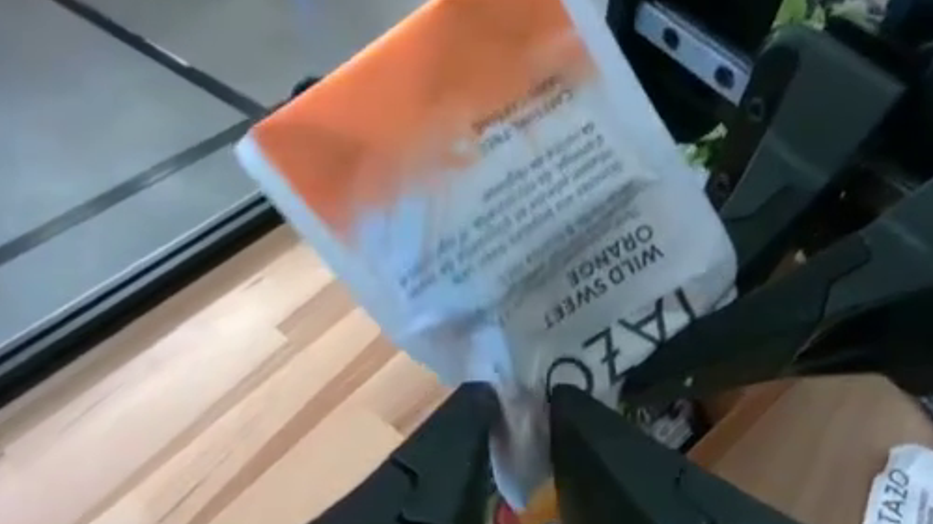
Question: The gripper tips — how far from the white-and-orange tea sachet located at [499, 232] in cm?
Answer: approximately 3 centimetres

